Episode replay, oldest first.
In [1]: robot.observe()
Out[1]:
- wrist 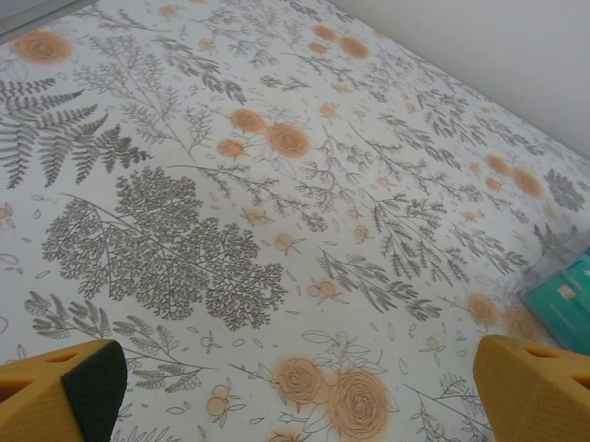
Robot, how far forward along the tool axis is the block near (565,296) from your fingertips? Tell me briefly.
About 17.5 cm.
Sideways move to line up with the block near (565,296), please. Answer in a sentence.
That's 22.3 cm right.
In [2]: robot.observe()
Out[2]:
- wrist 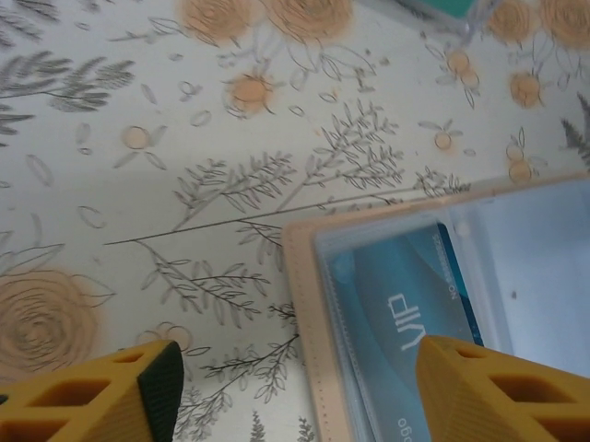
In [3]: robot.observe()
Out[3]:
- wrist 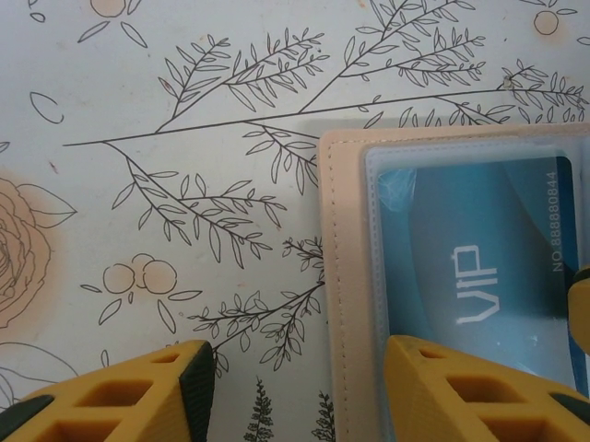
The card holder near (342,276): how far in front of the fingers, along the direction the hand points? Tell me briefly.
1.4 cm more.
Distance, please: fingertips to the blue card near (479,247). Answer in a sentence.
I estimate 5.7 cm.
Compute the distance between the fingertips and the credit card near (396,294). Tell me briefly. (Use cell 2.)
roughly 6.3 cm
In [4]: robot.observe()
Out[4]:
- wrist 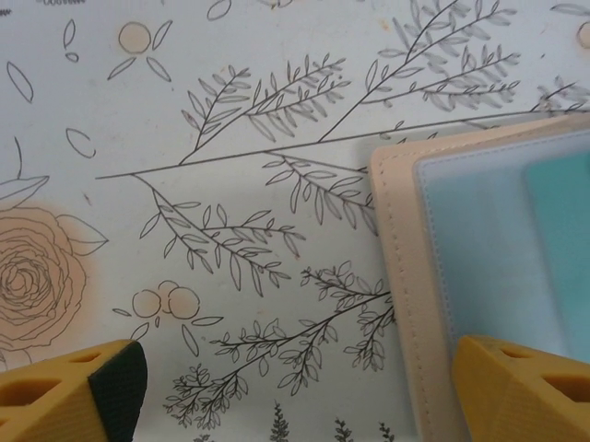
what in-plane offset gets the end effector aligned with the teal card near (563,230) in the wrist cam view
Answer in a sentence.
I'd say 7.3 cm right and 2.7 cm up.
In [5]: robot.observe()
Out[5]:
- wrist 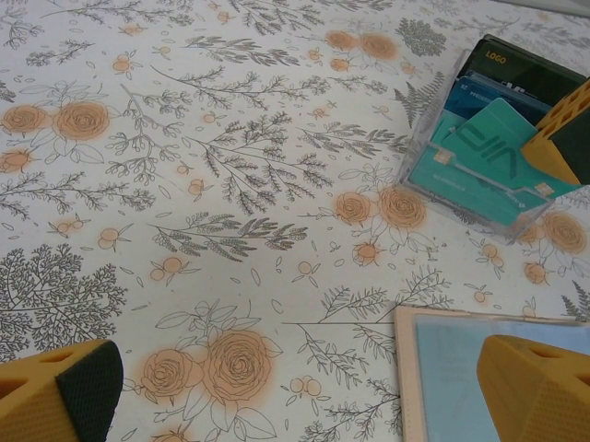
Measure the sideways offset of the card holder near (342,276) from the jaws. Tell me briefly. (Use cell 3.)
Around 1.2 cm right.
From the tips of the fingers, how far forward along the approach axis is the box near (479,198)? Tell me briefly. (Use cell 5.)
19.4 cm in the pointing direction.
